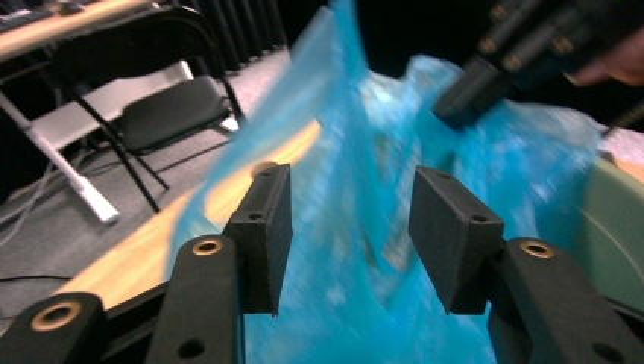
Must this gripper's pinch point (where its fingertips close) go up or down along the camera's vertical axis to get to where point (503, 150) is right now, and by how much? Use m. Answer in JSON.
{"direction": "up", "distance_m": 0.025}

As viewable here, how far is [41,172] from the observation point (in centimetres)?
171.9

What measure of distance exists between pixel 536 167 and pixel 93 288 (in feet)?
1.67

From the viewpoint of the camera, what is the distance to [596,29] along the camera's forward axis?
15.5 cm

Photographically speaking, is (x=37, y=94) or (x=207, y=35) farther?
(x=37, y=94)

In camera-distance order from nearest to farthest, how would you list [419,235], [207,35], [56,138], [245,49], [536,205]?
[419,235]
[536,205]
[207,35]
[56,138]
[245,49]

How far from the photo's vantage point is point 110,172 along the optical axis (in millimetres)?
1748

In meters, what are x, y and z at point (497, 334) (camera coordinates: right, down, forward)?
(0.038, 0.033, 0.071)

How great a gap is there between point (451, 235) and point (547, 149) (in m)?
0.14

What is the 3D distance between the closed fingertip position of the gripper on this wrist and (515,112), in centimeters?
13.9

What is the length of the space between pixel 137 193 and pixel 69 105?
1.652 ft

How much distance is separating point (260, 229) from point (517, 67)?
172 millimetres

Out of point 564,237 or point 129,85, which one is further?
point 129,85

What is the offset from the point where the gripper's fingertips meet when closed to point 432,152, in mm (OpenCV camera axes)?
(57, -25, 85)

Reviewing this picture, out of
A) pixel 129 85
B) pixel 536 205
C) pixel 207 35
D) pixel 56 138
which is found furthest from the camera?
pixel 129 85

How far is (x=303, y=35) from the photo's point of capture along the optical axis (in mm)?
1435

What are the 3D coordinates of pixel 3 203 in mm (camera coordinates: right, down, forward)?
(-1619, 111, 1668)

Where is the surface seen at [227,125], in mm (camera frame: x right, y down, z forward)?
(-516, -311, 1793)

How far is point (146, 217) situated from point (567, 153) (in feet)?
5.12

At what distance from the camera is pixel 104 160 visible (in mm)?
1809

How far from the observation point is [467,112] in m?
0.19

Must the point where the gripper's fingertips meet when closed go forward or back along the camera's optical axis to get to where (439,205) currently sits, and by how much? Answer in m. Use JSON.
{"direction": "back", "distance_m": 0.028}

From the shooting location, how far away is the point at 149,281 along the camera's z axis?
422 millimetres

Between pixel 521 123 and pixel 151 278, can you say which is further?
pixel 151 278

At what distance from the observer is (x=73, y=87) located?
35.30 inches

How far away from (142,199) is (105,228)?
192 mm

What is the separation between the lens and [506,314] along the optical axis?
67mm
